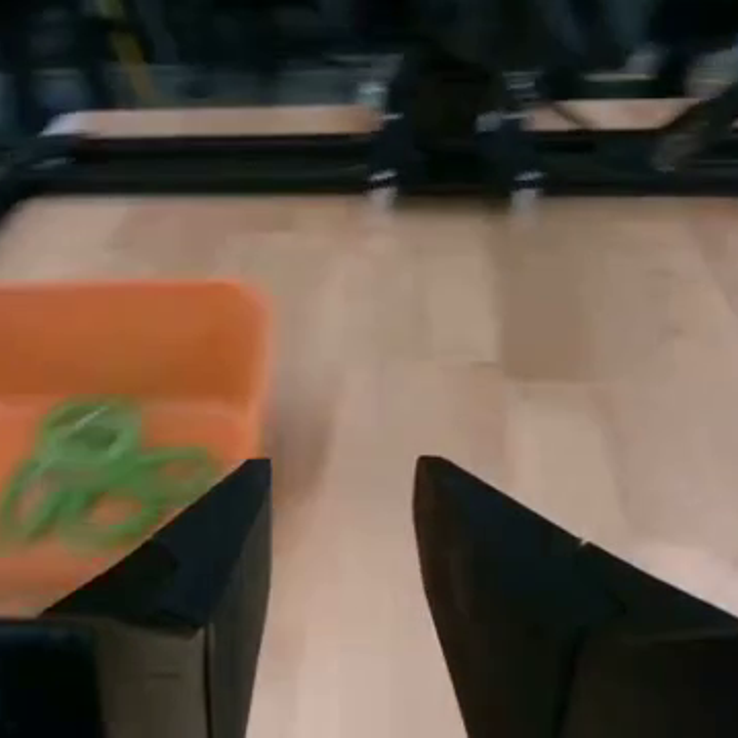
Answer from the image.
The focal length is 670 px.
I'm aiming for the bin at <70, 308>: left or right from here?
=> left
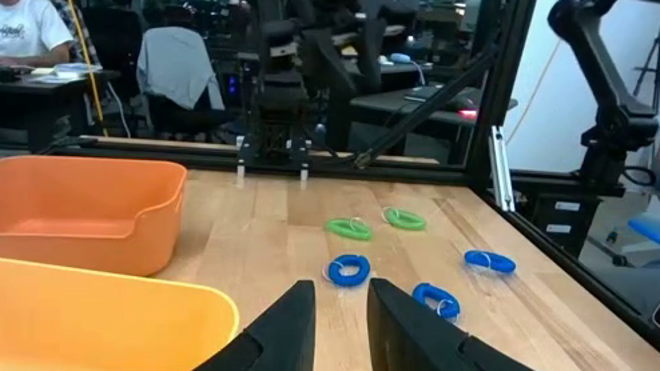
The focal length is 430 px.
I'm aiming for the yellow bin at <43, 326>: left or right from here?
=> left
